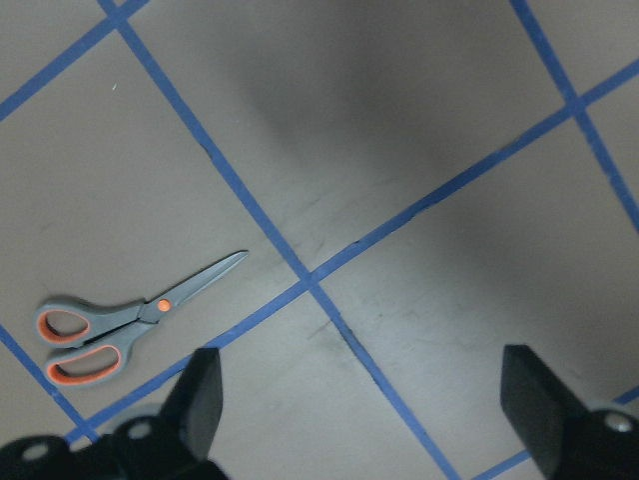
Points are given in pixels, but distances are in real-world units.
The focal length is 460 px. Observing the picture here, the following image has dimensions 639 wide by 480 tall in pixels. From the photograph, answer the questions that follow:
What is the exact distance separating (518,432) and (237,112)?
291mm

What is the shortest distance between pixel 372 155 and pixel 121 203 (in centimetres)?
19.8

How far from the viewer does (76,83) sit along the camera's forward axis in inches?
13.62

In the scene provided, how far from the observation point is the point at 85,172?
1.167ft

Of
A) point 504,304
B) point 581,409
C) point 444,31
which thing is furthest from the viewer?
point 504,304

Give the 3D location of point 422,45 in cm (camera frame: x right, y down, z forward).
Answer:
(7.2, -14.0, 33.5)

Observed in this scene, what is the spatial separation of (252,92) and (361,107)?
0.270 feet

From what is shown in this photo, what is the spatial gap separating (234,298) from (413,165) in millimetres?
174

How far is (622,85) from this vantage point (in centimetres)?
33.4

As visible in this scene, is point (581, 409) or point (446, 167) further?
point (446, 167)

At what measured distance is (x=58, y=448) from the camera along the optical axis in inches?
3.64

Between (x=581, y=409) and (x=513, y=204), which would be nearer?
(x=581, y=409)

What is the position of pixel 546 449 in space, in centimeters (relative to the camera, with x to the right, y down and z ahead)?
(5.2, 4.9, 10.7)

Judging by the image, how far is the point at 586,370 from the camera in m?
0.371

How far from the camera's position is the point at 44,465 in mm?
88

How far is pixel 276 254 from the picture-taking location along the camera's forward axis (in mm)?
362

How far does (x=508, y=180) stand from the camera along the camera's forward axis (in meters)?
0.350

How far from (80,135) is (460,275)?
31.2 centimetres

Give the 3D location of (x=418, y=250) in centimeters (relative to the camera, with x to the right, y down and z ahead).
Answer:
(7.4, 0.9, 35.8)

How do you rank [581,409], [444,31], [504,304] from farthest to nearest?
1. [504,304]
2. [444,31]
3. [581,409]

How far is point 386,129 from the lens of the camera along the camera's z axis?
1.131 feet

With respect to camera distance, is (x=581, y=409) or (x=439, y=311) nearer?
(x=581, y=409)

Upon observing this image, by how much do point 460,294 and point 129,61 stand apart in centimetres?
30.7
